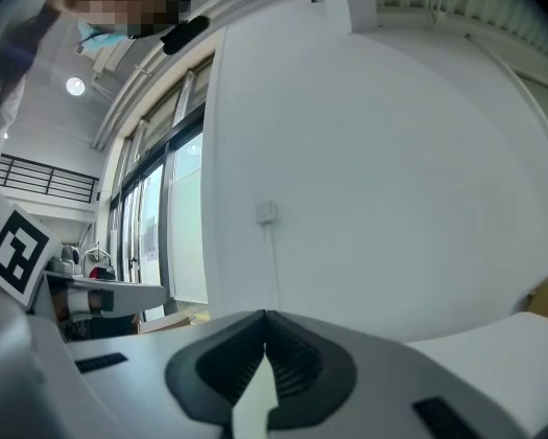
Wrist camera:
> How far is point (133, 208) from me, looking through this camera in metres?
1.91 m
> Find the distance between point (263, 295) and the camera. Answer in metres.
0.59 m
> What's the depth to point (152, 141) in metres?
2.40 m
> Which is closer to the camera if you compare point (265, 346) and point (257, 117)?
point (265, 346)
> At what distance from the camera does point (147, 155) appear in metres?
1.90 m
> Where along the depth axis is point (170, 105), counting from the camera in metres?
2.47 m
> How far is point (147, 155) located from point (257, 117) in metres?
2.15 m
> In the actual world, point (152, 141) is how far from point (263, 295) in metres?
3.41 m
